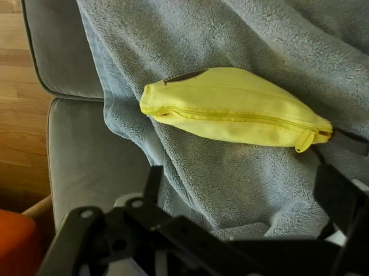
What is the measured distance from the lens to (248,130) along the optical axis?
0.971 ft

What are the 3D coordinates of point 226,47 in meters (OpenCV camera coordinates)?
(0.046, -0.100, 0.311)

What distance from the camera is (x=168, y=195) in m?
0.395

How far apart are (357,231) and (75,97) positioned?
0.443 metres

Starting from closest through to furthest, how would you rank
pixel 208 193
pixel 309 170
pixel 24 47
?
pixel 309 170 → pixel 208 193 → pixel 24 47

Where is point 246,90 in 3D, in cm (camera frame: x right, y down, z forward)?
(6.4, -5.0, 29.1)

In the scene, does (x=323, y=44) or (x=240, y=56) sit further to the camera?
(x=240, y=56)

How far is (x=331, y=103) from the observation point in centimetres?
30.3

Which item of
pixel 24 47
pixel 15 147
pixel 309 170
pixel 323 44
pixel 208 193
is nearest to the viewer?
pixel 323 44

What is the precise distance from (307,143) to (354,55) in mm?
91

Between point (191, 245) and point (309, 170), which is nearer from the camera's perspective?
point (191, 245)

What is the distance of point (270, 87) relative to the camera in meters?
0.294

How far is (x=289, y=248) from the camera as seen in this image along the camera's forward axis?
3.56 inches

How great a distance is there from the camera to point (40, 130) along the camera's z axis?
3.572 ft

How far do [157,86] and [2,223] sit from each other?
0.785 metres

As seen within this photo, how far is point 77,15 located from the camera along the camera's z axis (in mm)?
379

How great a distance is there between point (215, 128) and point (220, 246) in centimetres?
22.1

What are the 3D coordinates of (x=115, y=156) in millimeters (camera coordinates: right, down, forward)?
(-109, 30, 448)

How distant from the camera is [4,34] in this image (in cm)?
100.6

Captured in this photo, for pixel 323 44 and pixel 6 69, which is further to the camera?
pixel 6 69

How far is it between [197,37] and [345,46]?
14.8 cm

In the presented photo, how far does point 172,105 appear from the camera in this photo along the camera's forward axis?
0.301 meters

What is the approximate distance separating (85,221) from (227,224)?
271 millimetres
